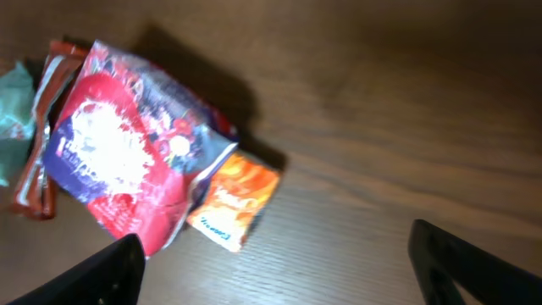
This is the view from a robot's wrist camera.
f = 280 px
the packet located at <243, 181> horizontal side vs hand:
left
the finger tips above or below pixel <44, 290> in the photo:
above
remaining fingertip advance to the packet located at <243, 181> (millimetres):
111
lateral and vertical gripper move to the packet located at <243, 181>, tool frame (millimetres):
left 20; down 38
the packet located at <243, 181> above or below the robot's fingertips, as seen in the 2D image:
above
